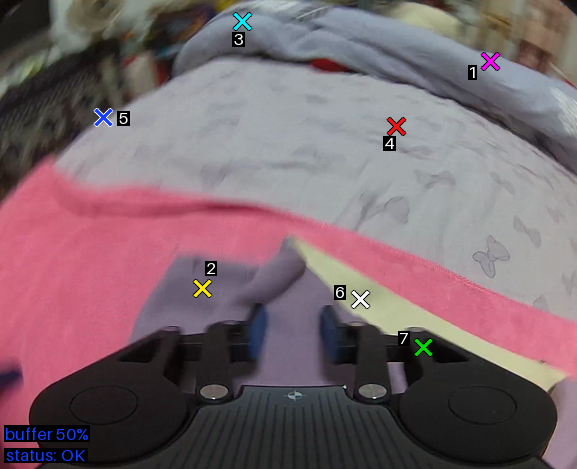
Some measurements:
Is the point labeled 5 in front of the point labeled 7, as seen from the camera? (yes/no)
no
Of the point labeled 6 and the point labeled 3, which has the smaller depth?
The point labeled 6 is in front.
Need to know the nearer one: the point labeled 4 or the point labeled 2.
The nearer one is the point labeled 2.
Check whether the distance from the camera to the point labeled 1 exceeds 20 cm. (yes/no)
yes
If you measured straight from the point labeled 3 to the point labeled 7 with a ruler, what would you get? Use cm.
Close to 71.5 cm.
